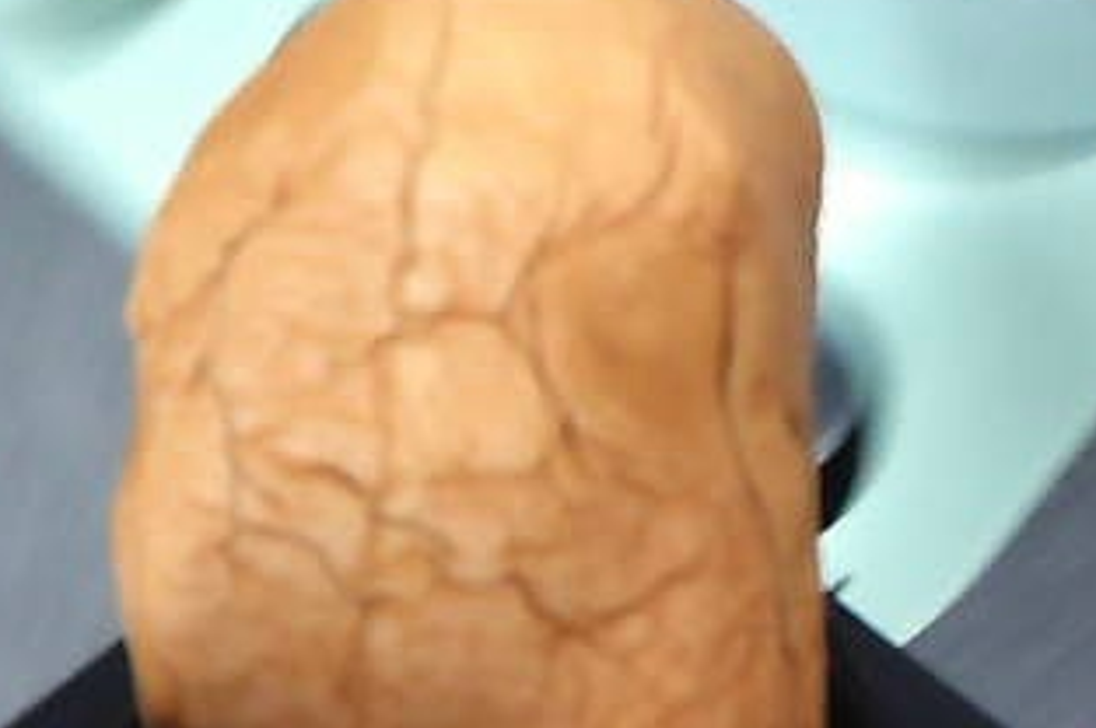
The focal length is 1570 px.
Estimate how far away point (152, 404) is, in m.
0.099
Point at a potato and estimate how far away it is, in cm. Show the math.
Pixel: (477, 530)
Edges: (117, 510), (817, 510)
Span in pixels = 817 - 117 = 700 px
Actual span ≈ 4.4 cm
Depth = focal length × actual span / span in pixels = 1570 × 4.4 / 700 = 9.9 cm
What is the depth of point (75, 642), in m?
0.334
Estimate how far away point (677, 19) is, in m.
0.103
